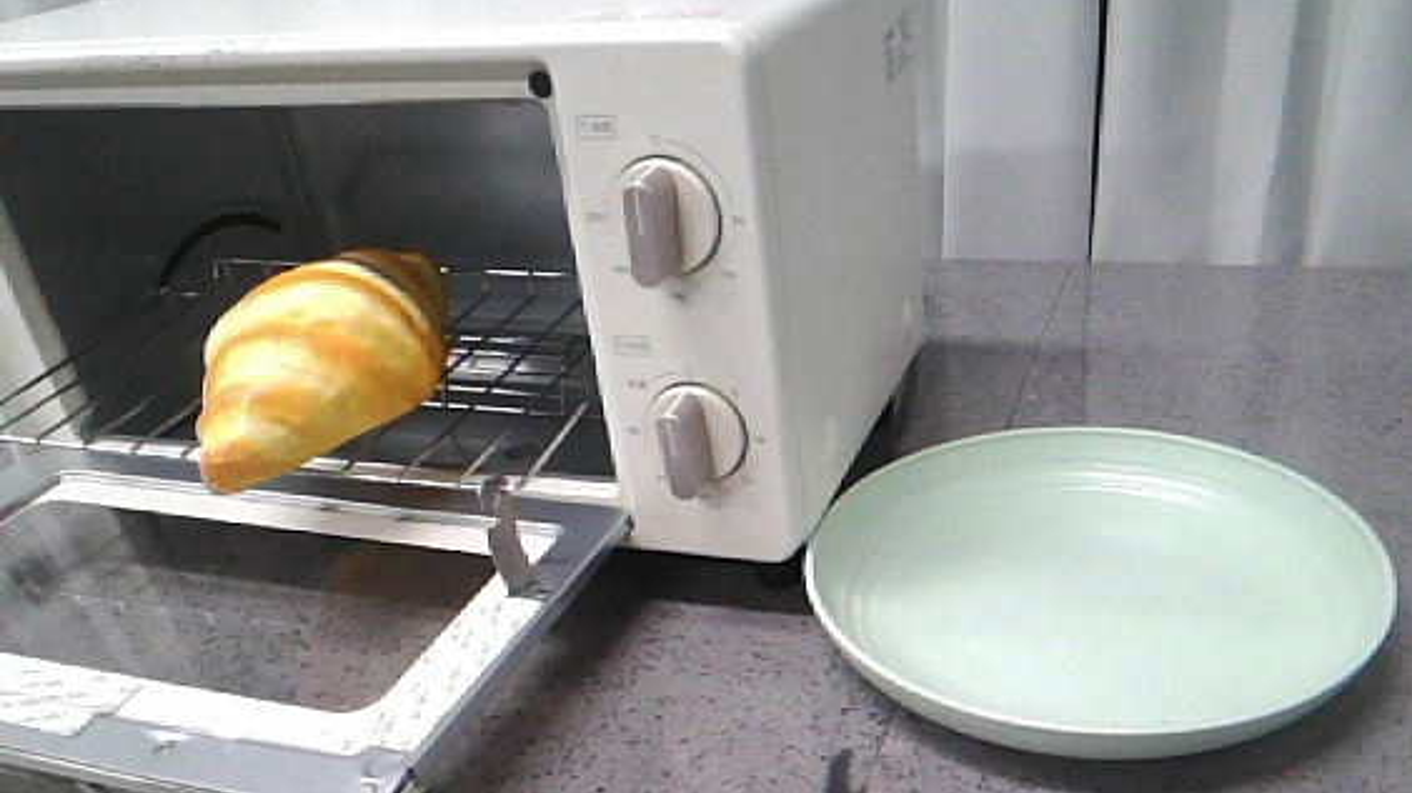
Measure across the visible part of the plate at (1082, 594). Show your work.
Actual span ≈ 18.9 cm
Edge pixels: (809, 592), (1395, 592)
Span in pixels = 1395 - 809 = 586 px
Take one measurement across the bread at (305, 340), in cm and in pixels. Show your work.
Actual span ≈ 6.4 cm
Edge pixels: (275, 275), (351, 436)
Span in pixels = √((351 - 275)² + (436 - 275)²) = 178 px
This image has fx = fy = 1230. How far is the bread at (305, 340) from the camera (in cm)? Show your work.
Distance = focal length × actual span / span in pixels = 1230 × 6.4 / 178 = 44.2 cm
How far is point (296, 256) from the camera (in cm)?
66.1
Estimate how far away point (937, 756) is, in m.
0.388
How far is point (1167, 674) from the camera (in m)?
0.407
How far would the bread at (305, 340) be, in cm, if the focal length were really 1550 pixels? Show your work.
Distance = focal length × actual span / span in pixels = 1550 × 6.4 / 178 = 55.7 cm
